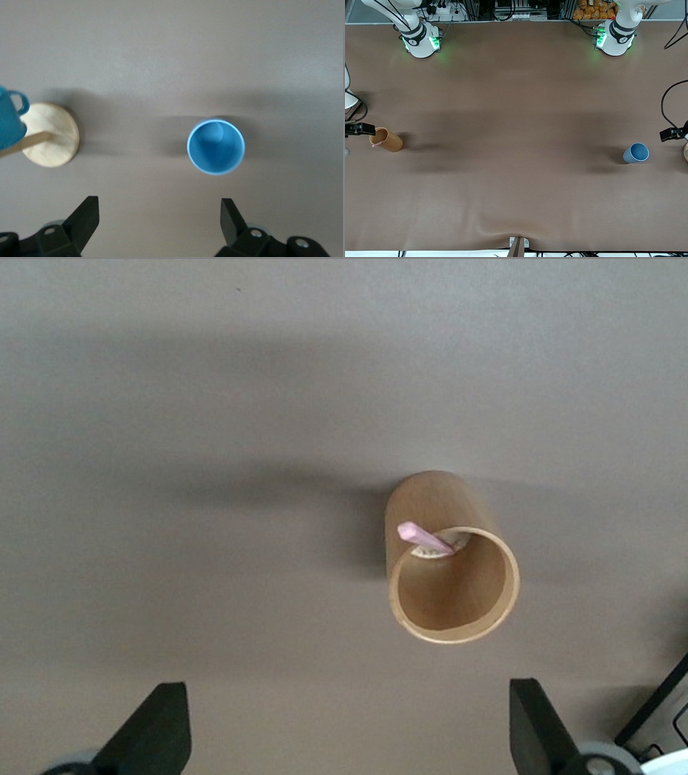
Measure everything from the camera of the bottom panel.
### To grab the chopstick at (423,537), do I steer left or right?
right

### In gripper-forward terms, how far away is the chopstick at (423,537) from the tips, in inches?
6.3

